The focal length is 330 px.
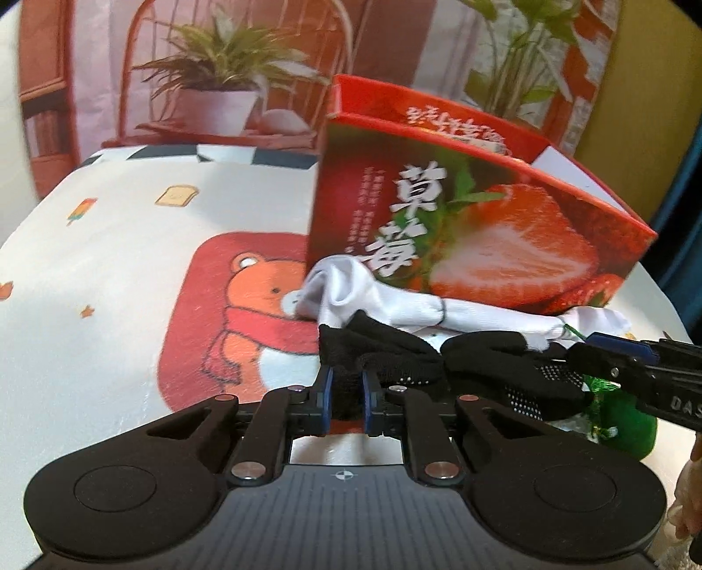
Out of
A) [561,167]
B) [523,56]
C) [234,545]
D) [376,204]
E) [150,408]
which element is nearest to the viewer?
[234,545]

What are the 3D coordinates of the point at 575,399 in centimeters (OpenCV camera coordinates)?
(13.2, 6.0, 14.7)

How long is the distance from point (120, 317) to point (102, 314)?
0.59 inches

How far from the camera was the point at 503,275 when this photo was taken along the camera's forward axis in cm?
21.3

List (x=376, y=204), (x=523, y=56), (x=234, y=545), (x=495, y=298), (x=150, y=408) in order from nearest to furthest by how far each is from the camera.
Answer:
(x=234, y=545)
(x=150, y=408)
(x=376, y=204)
(x=495, y=298)
(x=523, y=56)

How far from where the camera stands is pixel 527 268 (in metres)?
0.208

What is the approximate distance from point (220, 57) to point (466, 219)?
45.9cm

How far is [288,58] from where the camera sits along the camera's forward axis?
1.303ft

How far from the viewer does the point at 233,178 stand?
31.9cm

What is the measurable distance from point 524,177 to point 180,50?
517 millimetres

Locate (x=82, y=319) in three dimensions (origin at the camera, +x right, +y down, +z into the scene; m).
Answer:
(-0.172, 0.016, 0.162)

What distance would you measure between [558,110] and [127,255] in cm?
70.0

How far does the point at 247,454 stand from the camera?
0.063 m

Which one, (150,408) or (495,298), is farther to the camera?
(495,298)

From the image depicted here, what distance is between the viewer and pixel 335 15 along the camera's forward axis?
0.352 m

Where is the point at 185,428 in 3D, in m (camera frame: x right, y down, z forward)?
(-0.043, 0.036, 0.076)

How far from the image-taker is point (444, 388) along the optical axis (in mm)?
161

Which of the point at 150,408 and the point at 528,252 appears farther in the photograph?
the point at 528,252

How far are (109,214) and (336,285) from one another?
235 mm

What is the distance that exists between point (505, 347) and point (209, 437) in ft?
0.527

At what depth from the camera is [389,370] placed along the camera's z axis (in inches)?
5.86

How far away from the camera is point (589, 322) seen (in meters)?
0.217
